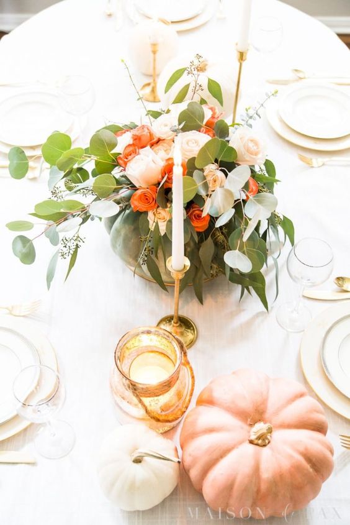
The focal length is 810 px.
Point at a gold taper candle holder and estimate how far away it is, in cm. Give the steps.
Pixel: (176, 319)
Edges: (171, 257), (186, 347)
Apparent size = sqrt((186 - 171)^2 + (347 - 257)^2) = 91 px
True size: about 16.0 cm
Depth = focal length * true size / apparent size = 810 * 16.0 / 91 = 142.4 cm
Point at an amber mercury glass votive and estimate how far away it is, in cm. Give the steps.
Pixel: (151, 378)
Edges: (146, 326), (159, 432)
Apparent size = sqrt((159 - 146)^2 + (432 - 326)^2) = 107 px
True size: about 16.5 cm
Depth = focal length * true size / apparent size = 810 * 16.5 / 107 = 124.9 cm
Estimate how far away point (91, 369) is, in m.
1.375
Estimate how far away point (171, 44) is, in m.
1.871
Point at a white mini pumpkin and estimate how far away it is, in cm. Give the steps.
Pixel: (137, 467)
Edges: (130, 424), (145, 509)
Apparent size = sqrt((145 - 130)^2 + (509 - 424)^2) = 86 px
True size: about 12.5 cm
Depth = focal length * true size / apparent size = 810 * 12.5 / 86 = 117.7 cm
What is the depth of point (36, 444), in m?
1.279
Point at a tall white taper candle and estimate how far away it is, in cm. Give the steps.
Pixel: (177, 209)
Edges: (177, 136), (177, 270)
Apparent size = 270 - 136 = 134 px
True size: about 19.2 cm
Depth = focal length * true size / apparent size = 810 * 19.2 / 134 = 116.1 cm
